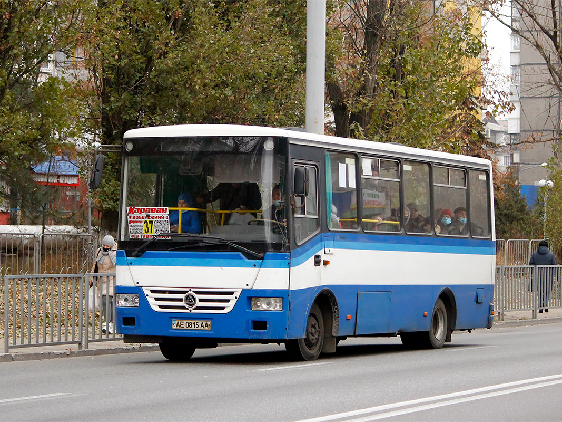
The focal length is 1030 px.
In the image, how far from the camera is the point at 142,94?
22.0m

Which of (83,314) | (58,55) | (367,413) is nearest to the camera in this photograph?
(367,413)

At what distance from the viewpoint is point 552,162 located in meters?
31.5

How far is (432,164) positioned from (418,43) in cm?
1152

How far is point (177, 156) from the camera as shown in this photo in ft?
44.9

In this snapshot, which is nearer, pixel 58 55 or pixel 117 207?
pixel 117 207

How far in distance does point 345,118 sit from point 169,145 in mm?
14228

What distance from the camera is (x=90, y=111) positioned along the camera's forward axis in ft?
73.7

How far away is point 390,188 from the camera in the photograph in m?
15.7

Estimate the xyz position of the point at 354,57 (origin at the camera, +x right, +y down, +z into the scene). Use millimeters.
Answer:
(1986, -4151, 27847)

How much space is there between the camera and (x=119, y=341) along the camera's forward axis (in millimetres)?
17105

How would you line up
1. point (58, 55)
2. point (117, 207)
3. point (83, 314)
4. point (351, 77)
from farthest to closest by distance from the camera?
point (58, 55) > point (351, 77) > point (117, 207) > point (83, 314)

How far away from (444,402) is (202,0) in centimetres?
1306

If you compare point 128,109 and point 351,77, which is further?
point 351,77

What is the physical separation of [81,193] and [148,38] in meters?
16.3

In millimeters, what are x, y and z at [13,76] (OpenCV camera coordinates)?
(-4798, -2408, 18429)

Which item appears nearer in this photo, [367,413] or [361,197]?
[367,413]

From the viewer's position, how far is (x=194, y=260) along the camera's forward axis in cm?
1325

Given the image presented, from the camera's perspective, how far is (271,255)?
42.9ft

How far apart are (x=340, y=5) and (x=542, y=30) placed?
367 inches

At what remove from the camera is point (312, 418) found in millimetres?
8500

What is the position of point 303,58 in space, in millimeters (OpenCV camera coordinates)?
(526, -3626, 24407)

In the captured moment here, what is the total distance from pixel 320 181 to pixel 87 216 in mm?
19604
